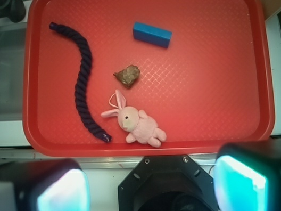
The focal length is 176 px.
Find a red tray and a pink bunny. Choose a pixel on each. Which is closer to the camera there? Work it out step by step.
Red tray: at (225, 56), depth ≈ 29.9 cm
Pink bunny: at (136, 126), depth ≈ 26.1 cm
Depths: 26.1 < 29.9
Answer: pink bunny
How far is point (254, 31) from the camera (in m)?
0.30
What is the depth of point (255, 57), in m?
0.30
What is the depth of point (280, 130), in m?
0.30
